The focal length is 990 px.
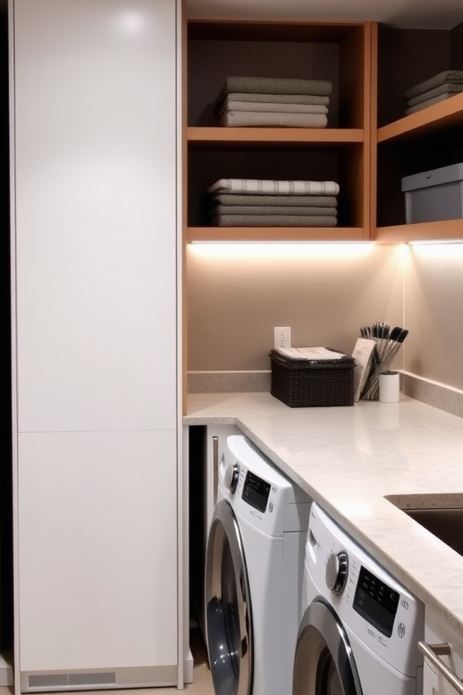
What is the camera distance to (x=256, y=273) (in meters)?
3.71

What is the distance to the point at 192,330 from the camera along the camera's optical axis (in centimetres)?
370

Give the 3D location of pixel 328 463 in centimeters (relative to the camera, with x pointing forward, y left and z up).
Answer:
(247, -24, -29)

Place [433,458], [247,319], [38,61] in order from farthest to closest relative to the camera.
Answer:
[247,319] → [38,61] → [433,458]

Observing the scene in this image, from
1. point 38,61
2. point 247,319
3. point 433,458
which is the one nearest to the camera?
point 433,458

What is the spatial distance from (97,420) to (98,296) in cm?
41

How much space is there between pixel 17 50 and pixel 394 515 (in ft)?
6.49

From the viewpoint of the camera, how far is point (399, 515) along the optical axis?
6.50 ft

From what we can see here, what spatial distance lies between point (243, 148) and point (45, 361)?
1091mm

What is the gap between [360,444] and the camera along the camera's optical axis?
9.03 ft

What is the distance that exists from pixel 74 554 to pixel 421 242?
1522mm

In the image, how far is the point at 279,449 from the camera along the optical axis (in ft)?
8.69

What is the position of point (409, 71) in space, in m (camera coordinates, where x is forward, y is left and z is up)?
(3.64, -0.66, 1.02)

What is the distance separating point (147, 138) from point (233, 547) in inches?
53.9

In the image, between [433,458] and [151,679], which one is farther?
[151,679]

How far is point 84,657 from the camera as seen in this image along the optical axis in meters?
3.33

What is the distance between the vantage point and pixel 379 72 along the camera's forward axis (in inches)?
143

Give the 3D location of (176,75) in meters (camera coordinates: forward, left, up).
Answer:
(3.19, 0.18, 0.88)

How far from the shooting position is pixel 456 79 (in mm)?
2901

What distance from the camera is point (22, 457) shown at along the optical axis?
3.25m

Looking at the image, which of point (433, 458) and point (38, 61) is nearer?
point (433, 458)

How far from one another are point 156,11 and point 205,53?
0.47 meters

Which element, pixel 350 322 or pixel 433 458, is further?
pixel 350 322
